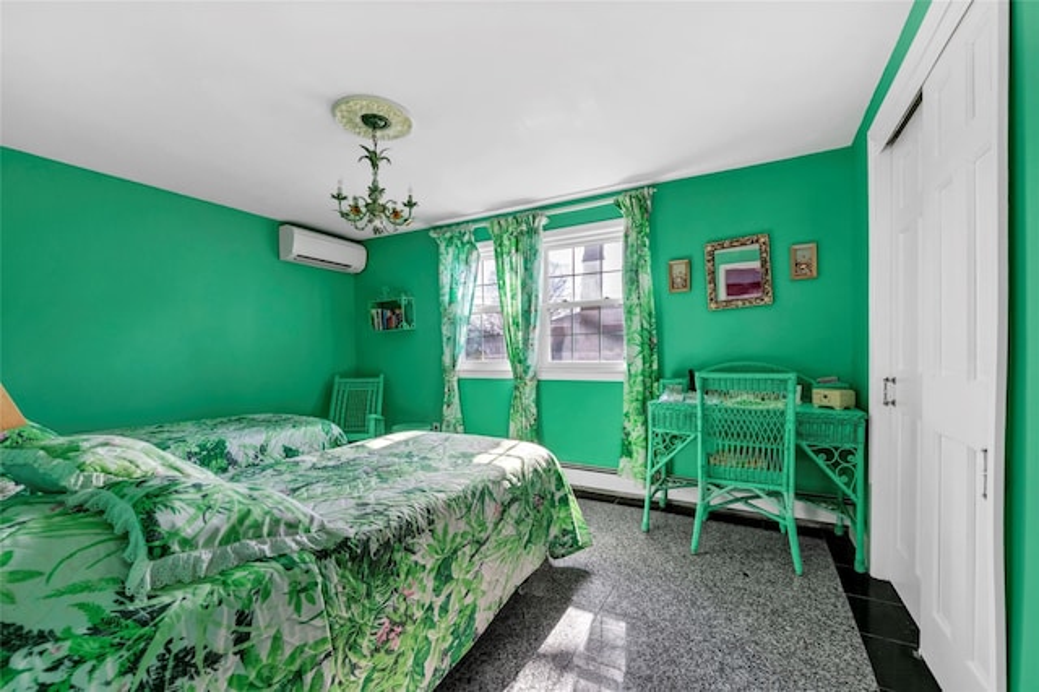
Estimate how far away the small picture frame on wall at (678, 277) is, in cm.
305.5
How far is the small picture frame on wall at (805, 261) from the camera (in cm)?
268.2
